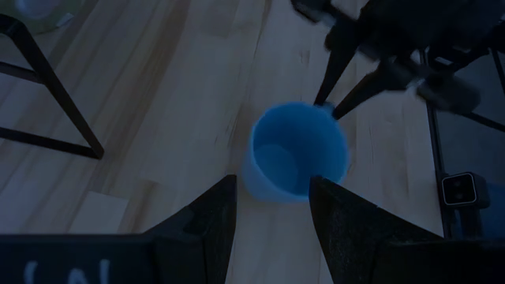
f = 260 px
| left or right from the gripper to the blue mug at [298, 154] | right |
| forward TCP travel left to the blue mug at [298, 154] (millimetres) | 179 |
